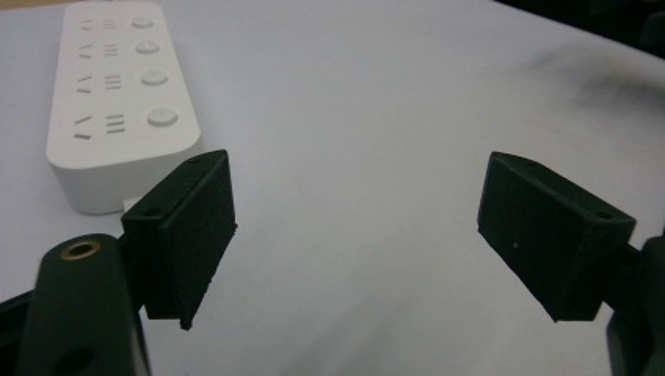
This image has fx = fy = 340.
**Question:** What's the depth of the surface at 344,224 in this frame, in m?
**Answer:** Estimated at 0.188m.

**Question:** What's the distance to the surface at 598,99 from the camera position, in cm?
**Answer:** The surface at 598,99 sits about 34.2cm away.

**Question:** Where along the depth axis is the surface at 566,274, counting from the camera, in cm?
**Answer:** The camera is 7.4cm from the surface at 566,274.

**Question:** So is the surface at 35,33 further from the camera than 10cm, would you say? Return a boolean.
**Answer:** True

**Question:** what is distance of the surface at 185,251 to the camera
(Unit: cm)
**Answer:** 7.7cm, roughly.

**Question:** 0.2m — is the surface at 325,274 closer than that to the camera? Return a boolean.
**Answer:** True

